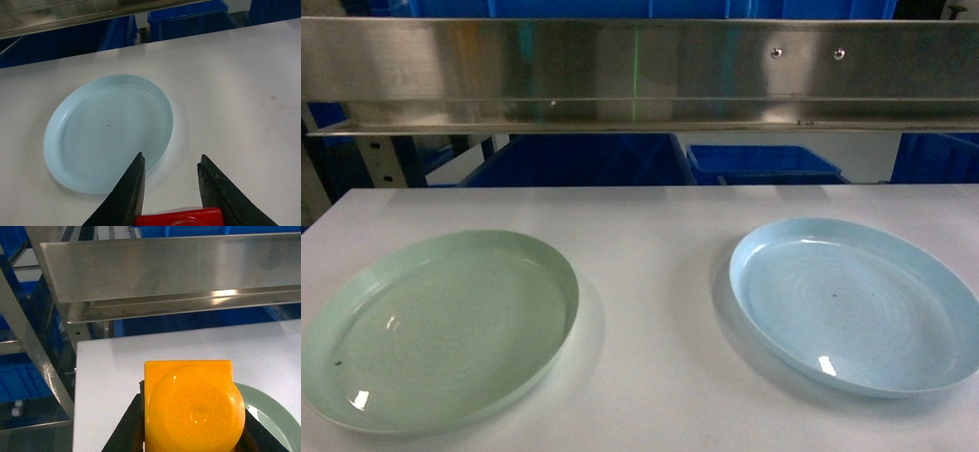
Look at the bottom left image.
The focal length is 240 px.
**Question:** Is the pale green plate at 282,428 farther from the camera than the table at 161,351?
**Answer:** nope

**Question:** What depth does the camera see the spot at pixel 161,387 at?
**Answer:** 7.4 cm

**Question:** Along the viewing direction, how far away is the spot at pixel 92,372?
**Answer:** 36.1 cm

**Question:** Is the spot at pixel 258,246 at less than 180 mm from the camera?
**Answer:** nope

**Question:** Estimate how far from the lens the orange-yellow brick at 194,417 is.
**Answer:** 6.7 cm

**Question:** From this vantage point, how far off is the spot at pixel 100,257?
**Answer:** 26.0 cm

